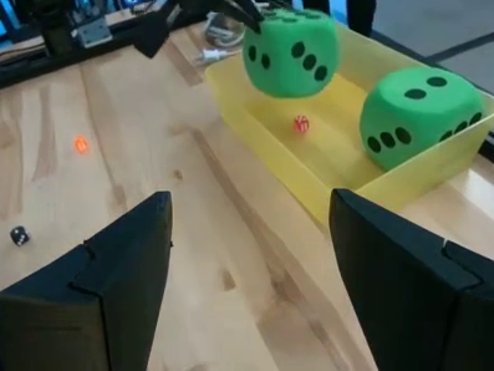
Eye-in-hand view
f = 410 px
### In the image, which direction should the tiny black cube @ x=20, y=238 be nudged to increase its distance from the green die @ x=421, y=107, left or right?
left

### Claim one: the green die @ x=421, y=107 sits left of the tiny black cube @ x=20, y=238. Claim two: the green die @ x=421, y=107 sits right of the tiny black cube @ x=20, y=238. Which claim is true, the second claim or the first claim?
the second claim

